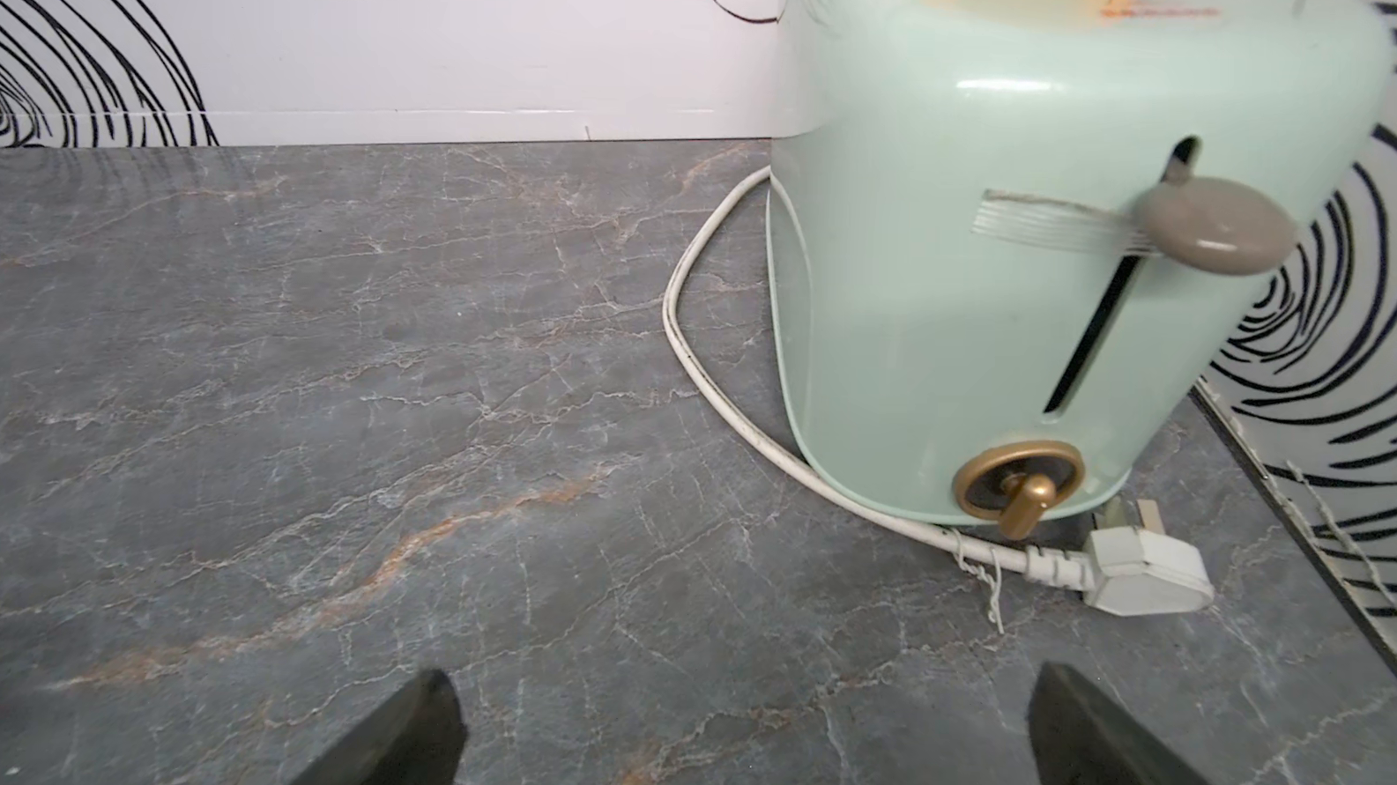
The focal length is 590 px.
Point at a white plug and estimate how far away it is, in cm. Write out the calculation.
Position in the image: (1148, 566)
Opposite edges: (1096, 570), (1206, 570)
Size in pixels = 1206 - 1096 = 110 px
Actual size ≈ 3.4 cm
Depth = focal length · actual size / size in pixels = 590 · 3.4 / 110 = 18.2 cm
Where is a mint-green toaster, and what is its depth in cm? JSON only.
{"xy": [1019, 199], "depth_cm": 12.5}
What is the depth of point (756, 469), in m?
0.245
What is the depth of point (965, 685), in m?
0.193
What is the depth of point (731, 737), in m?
0.181
